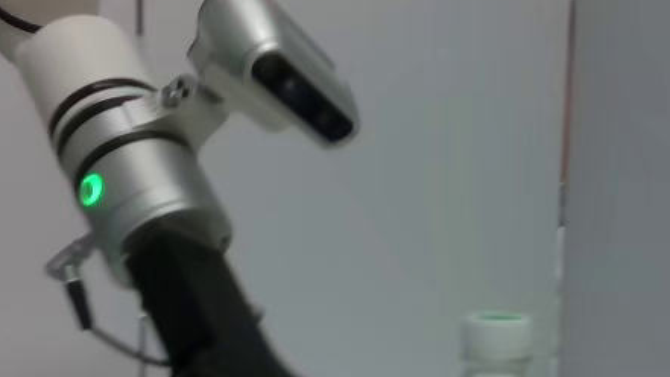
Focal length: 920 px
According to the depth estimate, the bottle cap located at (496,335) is 401 mm from the camera.
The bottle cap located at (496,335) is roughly 31 mm across.
